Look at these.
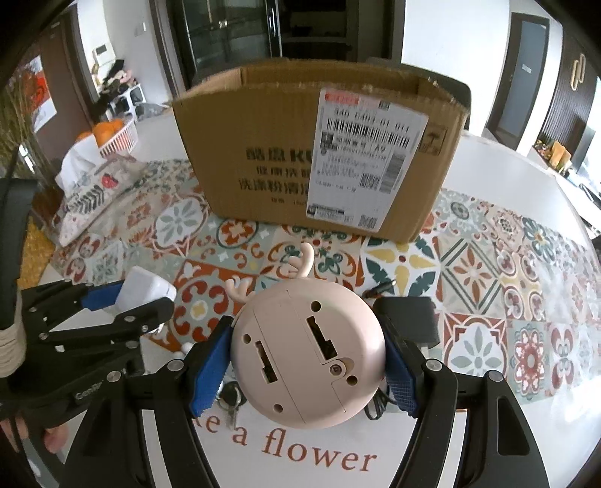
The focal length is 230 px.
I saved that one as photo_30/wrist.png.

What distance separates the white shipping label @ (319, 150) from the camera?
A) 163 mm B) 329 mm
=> A)
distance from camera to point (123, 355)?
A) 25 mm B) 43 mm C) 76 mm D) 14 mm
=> C)
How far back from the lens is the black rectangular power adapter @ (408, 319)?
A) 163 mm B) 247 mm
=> A)
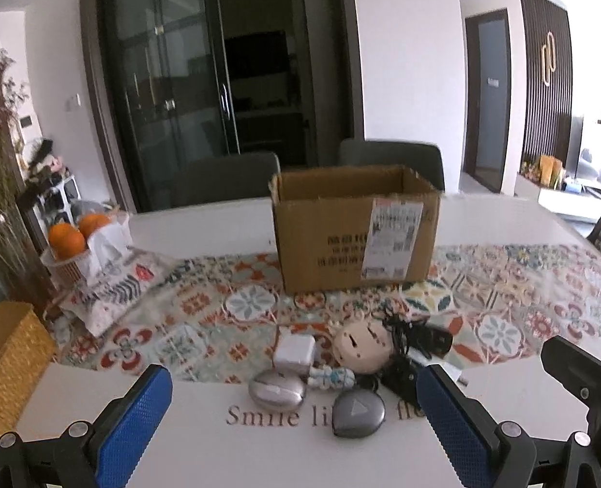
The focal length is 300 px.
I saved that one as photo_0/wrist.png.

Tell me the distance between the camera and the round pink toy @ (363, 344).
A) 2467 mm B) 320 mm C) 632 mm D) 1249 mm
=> B)
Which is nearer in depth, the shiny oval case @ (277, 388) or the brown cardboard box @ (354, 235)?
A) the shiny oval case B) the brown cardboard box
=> A)
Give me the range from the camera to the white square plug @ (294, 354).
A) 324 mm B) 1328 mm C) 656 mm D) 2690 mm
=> A)
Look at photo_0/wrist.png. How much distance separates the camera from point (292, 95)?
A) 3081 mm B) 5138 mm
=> A)
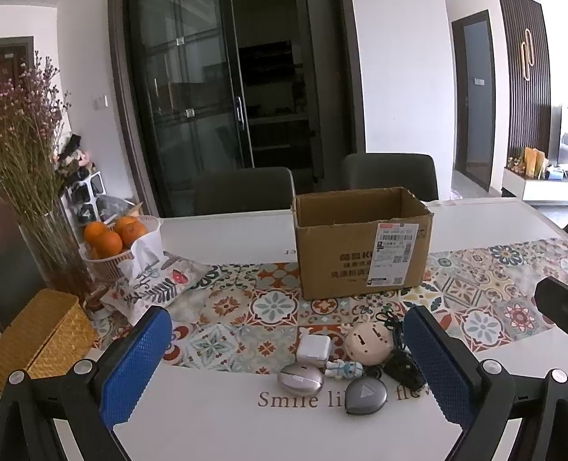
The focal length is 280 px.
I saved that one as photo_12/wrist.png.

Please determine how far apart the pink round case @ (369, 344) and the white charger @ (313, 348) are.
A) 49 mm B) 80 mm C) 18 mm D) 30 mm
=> B)
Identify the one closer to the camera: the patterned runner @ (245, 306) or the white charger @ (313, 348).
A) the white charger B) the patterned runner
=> A)
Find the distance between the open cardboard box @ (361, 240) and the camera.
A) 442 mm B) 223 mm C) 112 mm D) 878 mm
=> A)
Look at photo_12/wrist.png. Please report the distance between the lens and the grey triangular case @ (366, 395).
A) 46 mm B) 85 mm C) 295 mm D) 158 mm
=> C)
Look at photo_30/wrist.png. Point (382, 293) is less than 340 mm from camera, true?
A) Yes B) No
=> A)
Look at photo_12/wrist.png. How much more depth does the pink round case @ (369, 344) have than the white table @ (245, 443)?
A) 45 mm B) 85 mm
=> B)
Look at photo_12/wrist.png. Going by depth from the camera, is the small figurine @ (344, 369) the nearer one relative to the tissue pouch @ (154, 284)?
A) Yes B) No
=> A)
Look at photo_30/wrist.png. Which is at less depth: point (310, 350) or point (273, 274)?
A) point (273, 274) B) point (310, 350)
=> B)
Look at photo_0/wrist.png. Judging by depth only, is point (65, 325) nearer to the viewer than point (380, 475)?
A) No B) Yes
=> A)
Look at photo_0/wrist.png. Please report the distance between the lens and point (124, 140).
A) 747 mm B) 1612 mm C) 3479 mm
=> B)
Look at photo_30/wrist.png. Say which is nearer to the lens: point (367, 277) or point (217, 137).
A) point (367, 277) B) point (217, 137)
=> B)
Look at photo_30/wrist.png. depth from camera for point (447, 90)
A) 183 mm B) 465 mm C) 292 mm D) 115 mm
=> B)
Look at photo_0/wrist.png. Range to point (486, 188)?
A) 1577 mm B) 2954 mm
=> B)
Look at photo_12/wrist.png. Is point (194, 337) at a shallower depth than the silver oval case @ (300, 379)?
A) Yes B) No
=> B)
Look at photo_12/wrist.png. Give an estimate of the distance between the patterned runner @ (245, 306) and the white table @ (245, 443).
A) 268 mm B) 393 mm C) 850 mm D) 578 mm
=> A)
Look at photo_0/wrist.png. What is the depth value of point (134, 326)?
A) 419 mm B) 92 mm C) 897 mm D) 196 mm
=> A)
